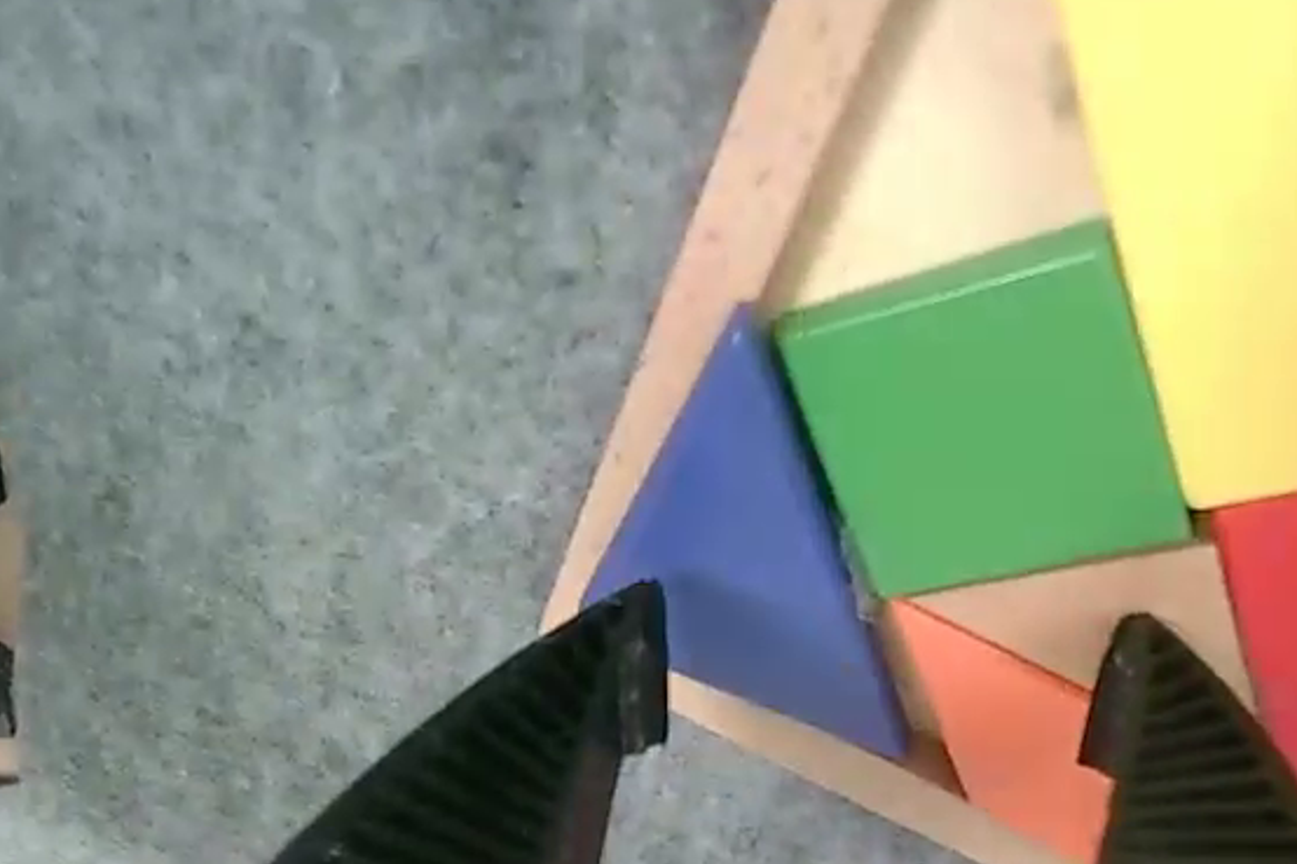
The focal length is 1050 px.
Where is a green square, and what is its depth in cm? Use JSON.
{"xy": [986, 420], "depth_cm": 10.9}
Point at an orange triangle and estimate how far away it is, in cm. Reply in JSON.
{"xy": [1021, 720], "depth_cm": 12.7}
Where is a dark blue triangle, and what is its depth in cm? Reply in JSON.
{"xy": [740, 549], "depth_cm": 12.4}
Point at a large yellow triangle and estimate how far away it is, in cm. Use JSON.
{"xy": [1244, 242], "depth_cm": 9.6}
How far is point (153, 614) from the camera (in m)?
0.18
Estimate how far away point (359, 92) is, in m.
0.12
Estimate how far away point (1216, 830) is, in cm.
8.9
